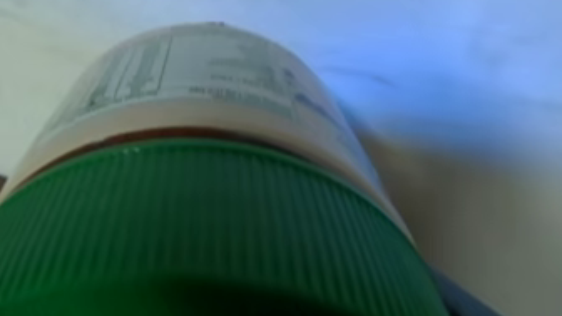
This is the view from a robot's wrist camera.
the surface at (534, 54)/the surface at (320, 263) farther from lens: The surface at (534, 54).
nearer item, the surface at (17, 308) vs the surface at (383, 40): The surface at (17, 308).
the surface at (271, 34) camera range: 17.8 cm.
